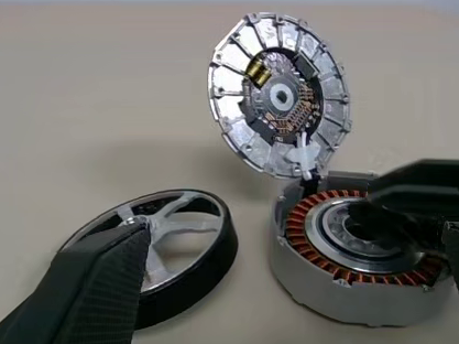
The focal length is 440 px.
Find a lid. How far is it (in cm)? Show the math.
Location: (277, 89)
Endpoints: (223, 40), (333, 150)
Size in pixels = √((333 − 223)² + (150 − 40)²) = 156 px
Actual size ≈ 8.6 cm
Distance from the camera = focal length × actual size / size in pixels = 440 × 8.6 / 156 = 24.3 cm
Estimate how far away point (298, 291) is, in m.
0.19
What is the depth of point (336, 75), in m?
0.26
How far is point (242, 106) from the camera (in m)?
0.23
